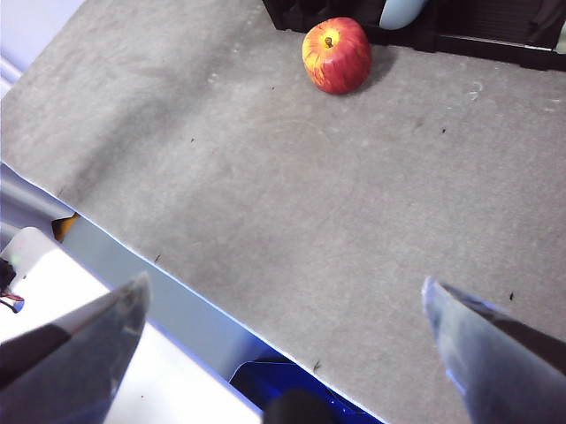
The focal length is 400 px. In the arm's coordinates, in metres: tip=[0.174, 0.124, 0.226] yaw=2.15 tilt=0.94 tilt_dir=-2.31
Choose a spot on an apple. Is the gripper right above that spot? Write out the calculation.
Apple: at (337, 50)
Going straight down, the gripper lands at: (378, 377)
Offset right in the image ~ 0.001 m
Offset up in the image ~ 0.291 m
Image right, in the arm's axes = (cos(yaw), sin(yaw)) = (cos(2.15), sin(2.15)) = (-0.547, 0.837)
Image up, in the arm's axes = (-sin(yaw), cos(yaw)) = (-0.837, -0.547)
Move = offset right * image right + offset up * image up = 0.001 * (-0.547, 0.837) + 0.291 * (-0.837, -0.547) = (-0.244, -0.158) m
Goal = tip + move = (0.174, 0.124) + (-0.244, -0.158) = (-0.070, -0.034) m
Length of the move = sqrt((-0.244)**2 + (-0.158)**2) = 0.291 m
Lined up (within 0.02 m)? 0.291 >= 0.02, so no
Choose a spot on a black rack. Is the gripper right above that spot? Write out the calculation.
Black rack: at (516, 31)
Going straight down, the gripper lands at: (378, 377)
Offset right in the image ~ 0.170 m
Offset up in the image ~ 0.304 m
Image right, in the arm's axes = (cos(yaw), sin(yaw)) = (cos(2.15), sin(2.15)) = (-0.547, 0.837)
Image up, in the arm's axes = (-sin(yaw), cos(yaw)) = (-0.837, -0.547)
Move = offset right * image right + offset up * image up = 0.170 * (-0.547, 0.837) + 0.304 * (-0.837, -0.547) = (-0.347, -0.024) m
Goal = tip + move = (0.174, 0.124) + (-0.347, -0.024) = (-0.173, 0.100) m
Length of the move = sqrt((-0.347)**2 + (-0.024)**2) = 0.348 m
Lined up (within 0.02 m)? 0.348 >= 0.02, so no
